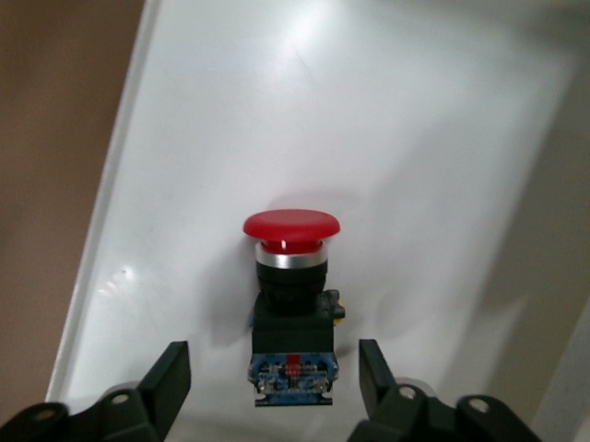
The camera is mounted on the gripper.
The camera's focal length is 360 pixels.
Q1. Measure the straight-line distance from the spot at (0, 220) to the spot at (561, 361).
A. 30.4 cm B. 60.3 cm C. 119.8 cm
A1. A

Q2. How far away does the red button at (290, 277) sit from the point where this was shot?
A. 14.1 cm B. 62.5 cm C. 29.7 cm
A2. A

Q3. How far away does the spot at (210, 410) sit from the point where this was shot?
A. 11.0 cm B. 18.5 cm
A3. B

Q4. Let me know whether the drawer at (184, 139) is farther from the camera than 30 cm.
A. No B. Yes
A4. A

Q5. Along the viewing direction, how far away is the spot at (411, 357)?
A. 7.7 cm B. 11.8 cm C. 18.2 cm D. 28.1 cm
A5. C

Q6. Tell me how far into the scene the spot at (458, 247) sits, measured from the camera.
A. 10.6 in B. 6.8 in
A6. B

